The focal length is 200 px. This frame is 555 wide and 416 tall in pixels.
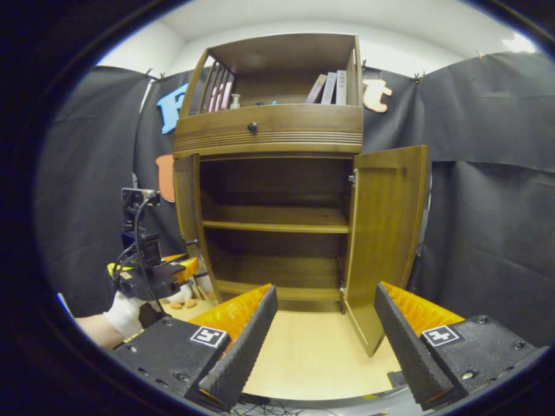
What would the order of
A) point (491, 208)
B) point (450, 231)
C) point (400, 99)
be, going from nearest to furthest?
point (491, 208) → point (450, 231) → point (400, 99)

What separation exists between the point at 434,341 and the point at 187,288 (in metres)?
0.83

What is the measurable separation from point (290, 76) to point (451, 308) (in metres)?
1.58

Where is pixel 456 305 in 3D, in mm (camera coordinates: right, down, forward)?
(824, 559, 519)

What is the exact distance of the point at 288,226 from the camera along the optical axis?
554 millimetres

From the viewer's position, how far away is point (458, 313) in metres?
0.48

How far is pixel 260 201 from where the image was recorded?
878mm

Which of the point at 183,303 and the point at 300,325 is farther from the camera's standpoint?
the point at 183,303

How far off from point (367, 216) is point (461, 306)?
32.61 inches

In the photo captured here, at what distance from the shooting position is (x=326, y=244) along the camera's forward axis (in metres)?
0.89

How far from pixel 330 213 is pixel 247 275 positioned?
445 mm

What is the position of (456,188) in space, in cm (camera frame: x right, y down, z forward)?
(84.7, -11.9, 63.9)

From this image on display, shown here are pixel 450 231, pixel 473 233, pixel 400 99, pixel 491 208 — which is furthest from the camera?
pixel 400 99

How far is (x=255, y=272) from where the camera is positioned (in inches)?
30.86

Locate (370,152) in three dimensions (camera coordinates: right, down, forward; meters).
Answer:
(0.492, -0.355, 0.938)

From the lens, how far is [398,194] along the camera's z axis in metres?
0.25

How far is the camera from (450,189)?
694 mm

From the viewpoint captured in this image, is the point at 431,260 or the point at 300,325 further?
the point at 431,260

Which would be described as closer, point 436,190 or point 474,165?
point 474,165

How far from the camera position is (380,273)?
0.31 meters

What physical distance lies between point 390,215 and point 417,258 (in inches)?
41.89

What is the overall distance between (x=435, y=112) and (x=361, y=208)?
0.98 meters

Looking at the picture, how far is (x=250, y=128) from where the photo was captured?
0.47 metres
